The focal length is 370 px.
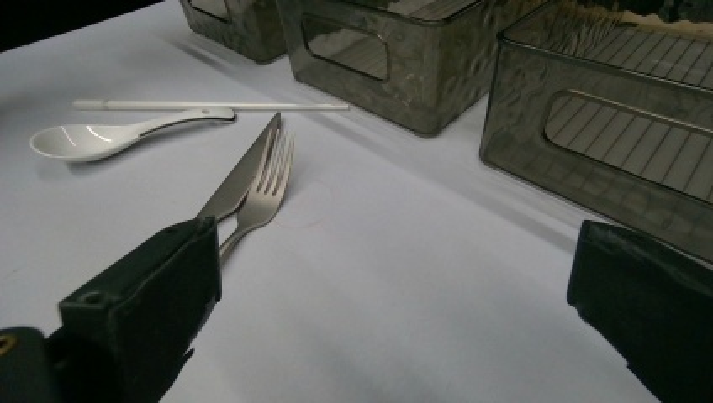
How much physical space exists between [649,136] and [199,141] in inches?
11.83

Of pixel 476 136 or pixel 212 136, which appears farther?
pixel 212 136

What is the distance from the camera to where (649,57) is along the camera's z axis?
0.296m

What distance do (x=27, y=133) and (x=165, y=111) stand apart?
0.114 m

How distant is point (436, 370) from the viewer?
143 millimetres

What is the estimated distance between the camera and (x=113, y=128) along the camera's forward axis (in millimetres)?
270

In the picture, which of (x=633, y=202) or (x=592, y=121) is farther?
(x=592, y=121)

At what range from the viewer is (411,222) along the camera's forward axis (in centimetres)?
19.6

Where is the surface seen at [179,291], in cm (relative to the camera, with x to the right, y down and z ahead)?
(-3.4, 1.7, 7.0)

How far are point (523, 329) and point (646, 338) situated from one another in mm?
90

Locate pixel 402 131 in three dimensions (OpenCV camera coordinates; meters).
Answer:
(0.032, -0.048, 0.252)

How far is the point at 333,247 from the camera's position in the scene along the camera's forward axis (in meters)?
0.190

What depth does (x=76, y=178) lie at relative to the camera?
25.2 cm

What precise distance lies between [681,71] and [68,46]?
61.6 centimetres

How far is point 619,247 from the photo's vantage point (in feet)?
0.232

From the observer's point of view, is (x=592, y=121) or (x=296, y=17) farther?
(x=296, y=17)

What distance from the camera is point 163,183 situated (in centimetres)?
23.8

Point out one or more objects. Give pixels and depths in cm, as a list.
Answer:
- knife [239, 172]: 23.5 cm
